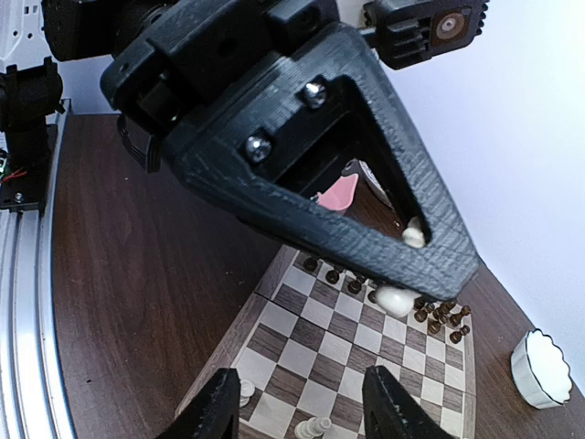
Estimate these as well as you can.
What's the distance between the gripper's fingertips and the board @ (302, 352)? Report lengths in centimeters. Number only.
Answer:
19
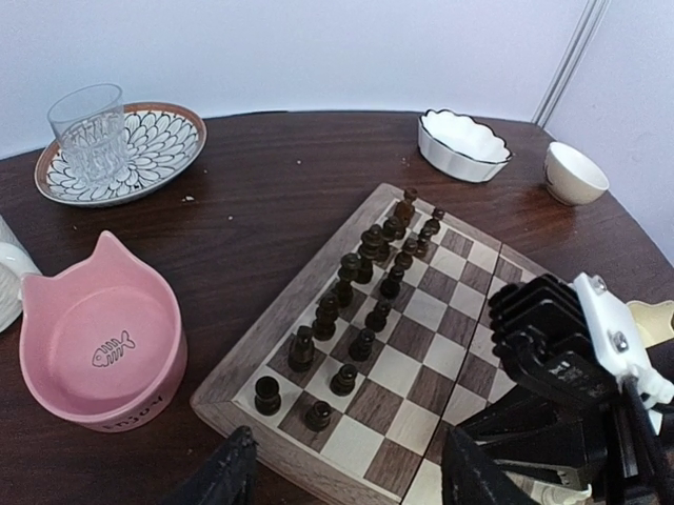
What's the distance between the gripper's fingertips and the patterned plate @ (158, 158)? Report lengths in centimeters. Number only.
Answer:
39
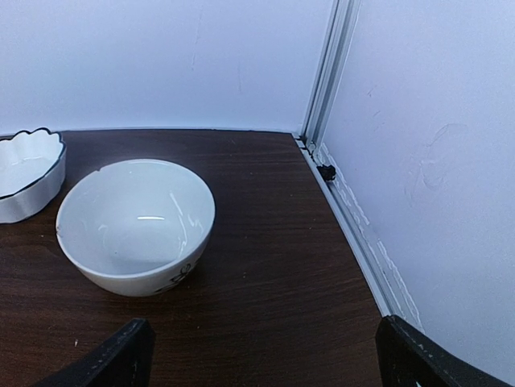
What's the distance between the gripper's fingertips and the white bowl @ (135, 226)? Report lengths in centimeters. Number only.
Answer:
17
